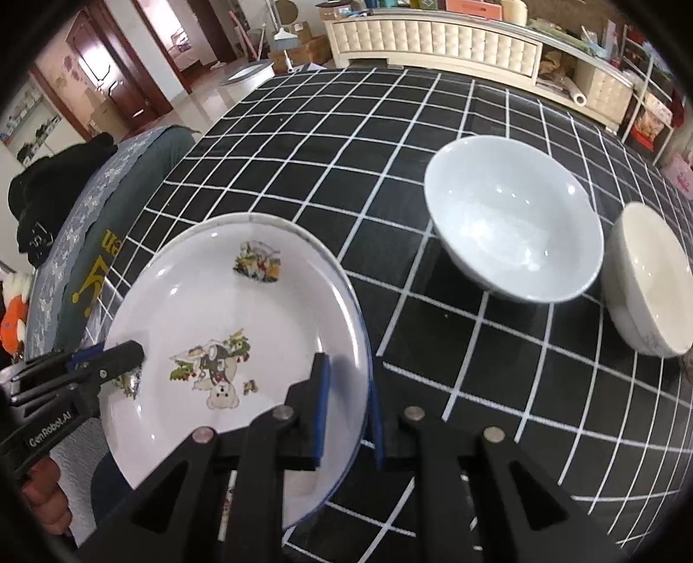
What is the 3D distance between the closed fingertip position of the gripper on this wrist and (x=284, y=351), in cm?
3.6

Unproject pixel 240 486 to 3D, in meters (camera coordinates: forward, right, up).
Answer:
(0.046, -0.025, -0.045)

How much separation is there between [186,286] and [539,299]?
0.20 m

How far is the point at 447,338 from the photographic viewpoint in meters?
0.15

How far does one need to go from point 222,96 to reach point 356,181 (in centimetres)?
211.7

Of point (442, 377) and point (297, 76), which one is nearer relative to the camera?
point (442, 377)

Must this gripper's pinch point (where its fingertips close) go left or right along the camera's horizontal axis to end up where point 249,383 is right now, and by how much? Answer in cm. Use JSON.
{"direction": "left", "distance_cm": 5.6}

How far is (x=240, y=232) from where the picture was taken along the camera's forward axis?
0.15m

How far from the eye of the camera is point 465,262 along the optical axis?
10.9 centimetres

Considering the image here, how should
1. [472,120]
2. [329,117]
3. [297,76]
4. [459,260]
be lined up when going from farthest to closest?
1. [297,76]
2. [329,117]
3. [472,120]
4. [459,260]

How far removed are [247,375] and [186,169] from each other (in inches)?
12.09

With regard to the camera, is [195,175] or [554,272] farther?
[195,175]

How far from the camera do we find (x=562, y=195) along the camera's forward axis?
0.394ft

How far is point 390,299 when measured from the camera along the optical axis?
0.17 meters

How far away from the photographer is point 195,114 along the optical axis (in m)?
1.42

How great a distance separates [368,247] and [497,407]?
13.5 centimetres

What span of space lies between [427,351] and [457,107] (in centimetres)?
27.6

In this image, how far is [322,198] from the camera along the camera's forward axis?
0.21m

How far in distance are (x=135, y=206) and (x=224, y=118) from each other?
29.2 centimetres

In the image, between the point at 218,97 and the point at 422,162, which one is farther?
the point at 218,97

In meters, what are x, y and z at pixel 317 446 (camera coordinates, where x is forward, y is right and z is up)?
(0.067, -0.009, -0.043)

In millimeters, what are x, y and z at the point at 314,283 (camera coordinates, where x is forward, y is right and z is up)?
(133, -17, 5)

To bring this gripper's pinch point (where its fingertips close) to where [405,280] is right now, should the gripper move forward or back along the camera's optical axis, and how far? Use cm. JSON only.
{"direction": "forward", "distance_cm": 3.9}

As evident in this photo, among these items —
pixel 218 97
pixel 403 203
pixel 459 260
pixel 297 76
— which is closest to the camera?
pixel 459 260

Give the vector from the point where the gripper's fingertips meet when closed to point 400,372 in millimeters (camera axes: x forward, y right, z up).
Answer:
(18, 30, -9)

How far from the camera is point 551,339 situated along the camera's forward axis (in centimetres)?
13.4

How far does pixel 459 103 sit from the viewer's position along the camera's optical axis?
236 mm
